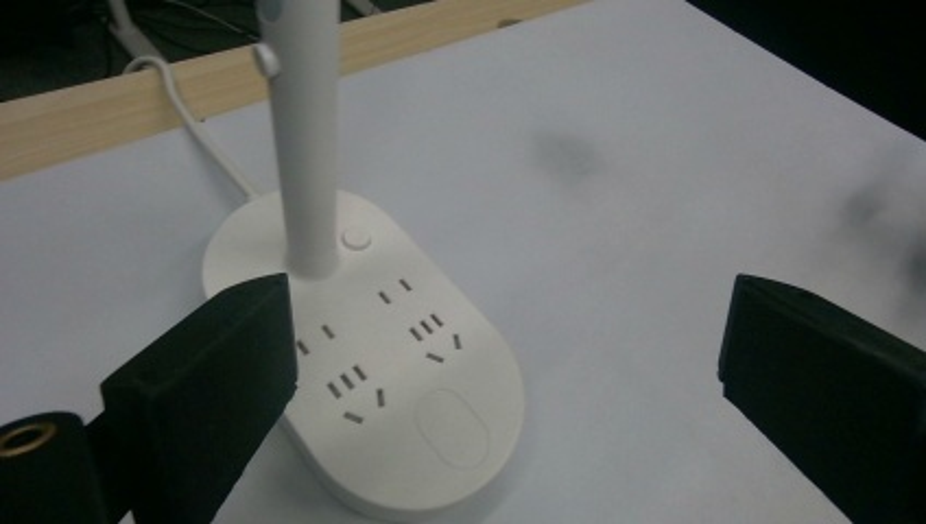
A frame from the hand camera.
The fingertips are 140 mm off the table.
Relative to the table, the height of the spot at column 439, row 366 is 35 mm.
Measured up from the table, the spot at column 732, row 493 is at 0 mm.
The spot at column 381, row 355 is 35 mm above the table.
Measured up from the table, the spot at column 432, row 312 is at 35 mm.
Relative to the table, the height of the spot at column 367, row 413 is 36 mm.
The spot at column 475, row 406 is 36 mm above the table.
